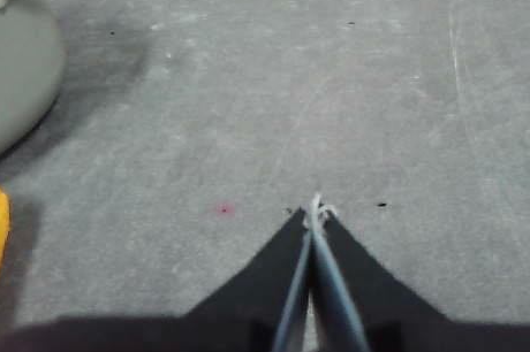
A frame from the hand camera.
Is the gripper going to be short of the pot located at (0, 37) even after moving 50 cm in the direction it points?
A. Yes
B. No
B
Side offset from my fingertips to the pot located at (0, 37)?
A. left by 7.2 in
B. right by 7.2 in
A
